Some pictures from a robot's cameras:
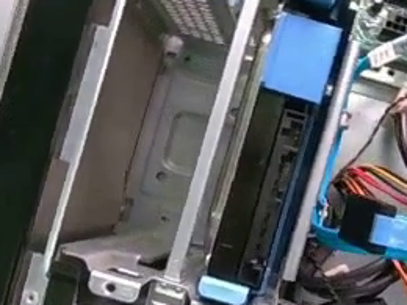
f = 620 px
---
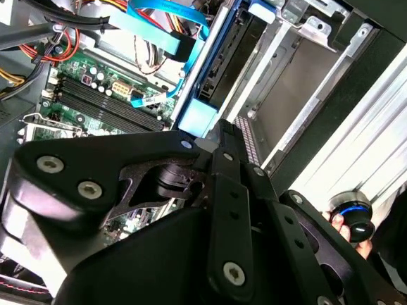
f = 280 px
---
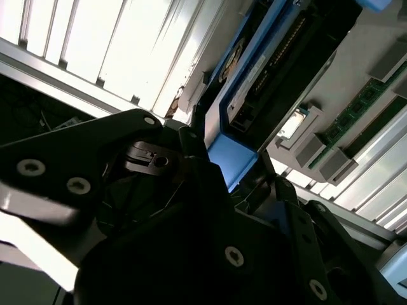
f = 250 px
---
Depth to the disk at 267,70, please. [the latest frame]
Approximately 10 centimetres
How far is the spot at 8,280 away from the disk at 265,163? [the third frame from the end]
Approximately 9 centimetres
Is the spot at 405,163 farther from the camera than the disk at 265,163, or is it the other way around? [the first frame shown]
The spot at 405,163
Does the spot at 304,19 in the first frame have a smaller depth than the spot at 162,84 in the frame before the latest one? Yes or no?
Yes
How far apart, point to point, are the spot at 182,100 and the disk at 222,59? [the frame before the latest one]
Approximately 4 centimetres
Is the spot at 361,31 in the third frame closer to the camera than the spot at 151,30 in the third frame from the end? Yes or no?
Yes
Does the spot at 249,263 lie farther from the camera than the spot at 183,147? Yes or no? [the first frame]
No
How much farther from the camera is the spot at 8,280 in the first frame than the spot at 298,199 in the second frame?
8 centimetres
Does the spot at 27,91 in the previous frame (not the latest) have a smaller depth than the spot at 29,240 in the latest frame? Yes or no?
No
